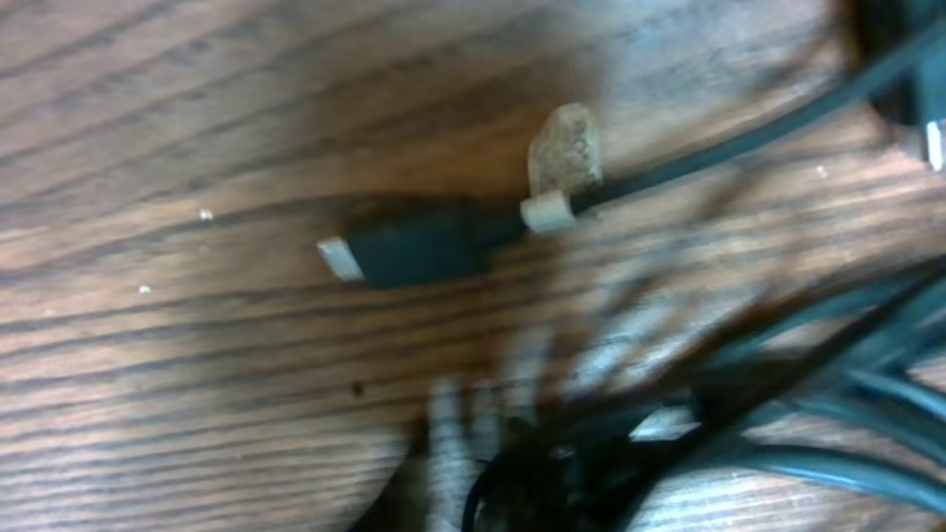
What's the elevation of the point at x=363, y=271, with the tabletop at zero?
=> 0.0 inches
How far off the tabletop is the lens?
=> 3.1 inches
